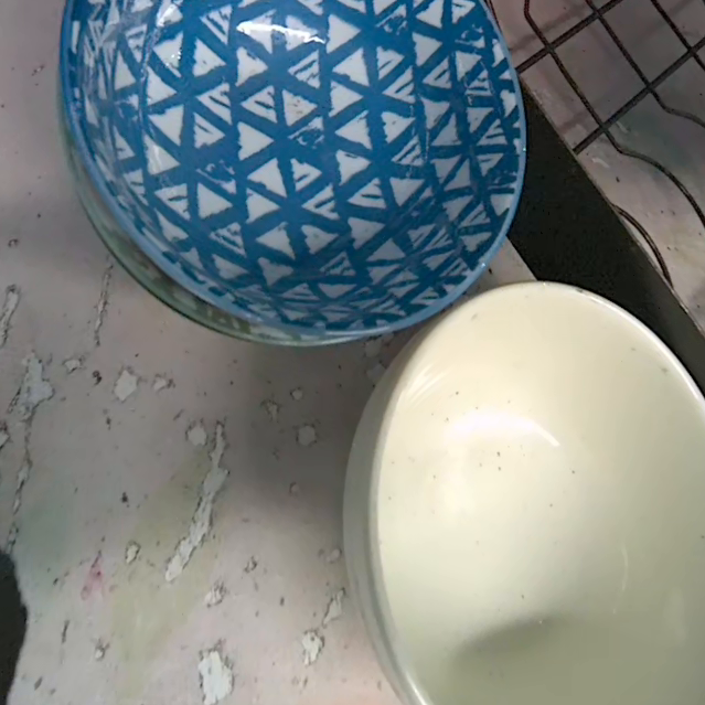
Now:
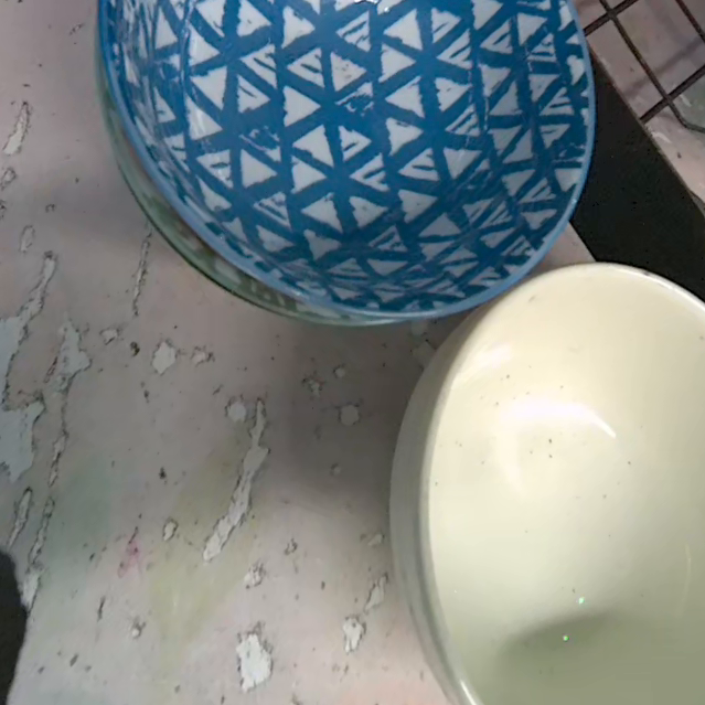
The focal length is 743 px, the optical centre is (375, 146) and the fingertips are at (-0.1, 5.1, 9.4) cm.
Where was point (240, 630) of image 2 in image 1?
[201, 648]
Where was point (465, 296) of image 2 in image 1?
[406, 314]
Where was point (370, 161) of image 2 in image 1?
[320, 191]
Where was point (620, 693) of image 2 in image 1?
[565, 691]
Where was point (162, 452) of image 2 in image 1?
[124, 477]
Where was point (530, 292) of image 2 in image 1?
[471, 311]
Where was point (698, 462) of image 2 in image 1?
[636, 469]
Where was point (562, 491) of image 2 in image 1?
[509, 501]
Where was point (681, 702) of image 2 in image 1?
[622, 698]
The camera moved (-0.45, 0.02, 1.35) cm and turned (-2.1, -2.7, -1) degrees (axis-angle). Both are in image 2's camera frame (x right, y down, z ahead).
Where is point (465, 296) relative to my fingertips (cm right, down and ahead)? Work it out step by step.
In image 1: (406, 314)
Lens distortion: small
Without the rotation = (406, 314) rotated by (2.1, 2.7, 1) degrees = (438, 287)
Shift in x = 438 - 465 = -27 px
Pixels from centre = 438 - 375 = 63 px
Depth = (focal length * move right - pixels from centre * move ahead) / shift = (743 * (-0.45) - 63 * 1.35) / (-27) = (-334.35 - 85.05) / (-27) = -419.4 / (-27) = 15.5 cm
Right of the camera: about 1.9 cm
Down from the camera: about 2.9 cm
From the fingertips = (right, down, depth) - fingertips = (1.9, 2.9, 15.5) - (-0.1, 5.1, 9.4) = (2.0, -2.2, 6.1) cm
Would closing now pinch that exact spot? no
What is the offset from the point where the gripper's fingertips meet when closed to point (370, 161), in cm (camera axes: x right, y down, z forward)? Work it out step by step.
In image 1: (320, 191)
Lens distortion: small
Without the rotation = (320, 191) rotated by (2.1, 2.7, 1) degrees = (355, 163)
Shift in x = 355 - 370 = -15 px
Pixels from centre = 355 - 375 = -20 px
Depth = (focal length * move right - pixels from centre * move ahead) / shift = (743 * (-0.45) - (-20) * 1.35) / (-15) = (-334.35 - (-27)) / (-15) = -307.35 / (-15) = 20.5 cm
Right of the camera = (x - centre x) * depth / focal length = (370 - 375) * 20.5 / 743 = -0.1 cm
Down from the camera = (y - centre y) * depth / focal length = (161 - 146) * 20.5 / 743 = 0.4 cm
From the fingertips = (right, down, depth) - fingertips = (-0.1, 0.4, 20.5) - (-0.1, 5.1, 9.4) = (0.0, -4.7, 11.1) cm
Would closing now pinch that exact spot? no
